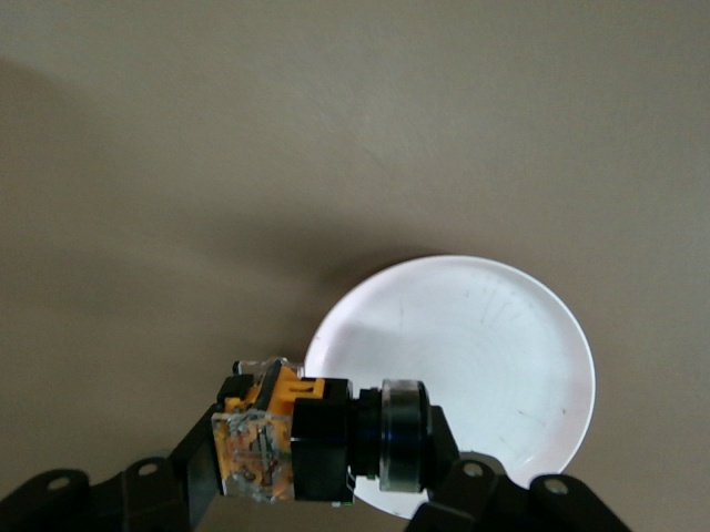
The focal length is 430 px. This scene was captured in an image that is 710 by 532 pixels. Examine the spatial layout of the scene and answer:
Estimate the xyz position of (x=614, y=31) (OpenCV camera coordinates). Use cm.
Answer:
(14.7, -13.6, 24.5)

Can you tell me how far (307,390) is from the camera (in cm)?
13.8

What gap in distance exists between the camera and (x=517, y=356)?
0.931 feet

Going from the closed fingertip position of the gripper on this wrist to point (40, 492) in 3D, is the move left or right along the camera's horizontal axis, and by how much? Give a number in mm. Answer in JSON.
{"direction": "left", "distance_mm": 63}

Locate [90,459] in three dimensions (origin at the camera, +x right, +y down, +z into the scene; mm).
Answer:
(-196, 140, 312)

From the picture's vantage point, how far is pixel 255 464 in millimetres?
131

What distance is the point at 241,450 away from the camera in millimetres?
130

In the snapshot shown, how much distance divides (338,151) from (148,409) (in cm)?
22.3

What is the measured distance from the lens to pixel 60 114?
0.862ft

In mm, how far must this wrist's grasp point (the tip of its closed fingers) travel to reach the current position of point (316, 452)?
38

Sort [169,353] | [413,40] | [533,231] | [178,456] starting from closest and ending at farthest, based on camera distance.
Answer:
[178,456] → [413,40] → [533,231] → [169,353]

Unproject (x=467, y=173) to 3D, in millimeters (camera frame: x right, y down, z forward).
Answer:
(67, -58, 263)

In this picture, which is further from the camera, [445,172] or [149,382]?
[149,382]

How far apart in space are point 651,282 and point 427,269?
145 mm

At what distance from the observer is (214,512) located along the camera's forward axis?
0.318 metres

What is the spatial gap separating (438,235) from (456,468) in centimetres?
17.7

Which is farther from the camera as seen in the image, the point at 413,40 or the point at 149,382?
the point at 149,382

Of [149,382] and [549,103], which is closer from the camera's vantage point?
[549,103]

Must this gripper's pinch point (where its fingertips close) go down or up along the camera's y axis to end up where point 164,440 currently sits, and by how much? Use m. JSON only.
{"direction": "down", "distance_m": 0.064}

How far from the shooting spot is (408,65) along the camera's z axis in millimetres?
252

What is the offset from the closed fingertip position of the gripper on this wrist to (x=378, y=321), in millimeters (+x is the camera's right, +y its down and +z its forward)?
(24, -25, 116)

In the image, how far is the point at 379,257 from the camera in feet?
0.902

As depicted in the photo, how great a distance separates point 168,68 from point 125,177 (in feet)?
0.238

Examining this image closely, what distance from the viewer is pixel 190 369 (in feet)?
0.967

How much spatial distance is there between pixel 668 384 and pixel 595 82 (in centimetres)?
20.4

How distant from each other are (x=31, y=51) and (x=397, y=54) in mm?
219

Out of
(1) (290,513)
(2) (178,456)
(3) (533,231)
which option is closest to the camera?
(2) (178,456)
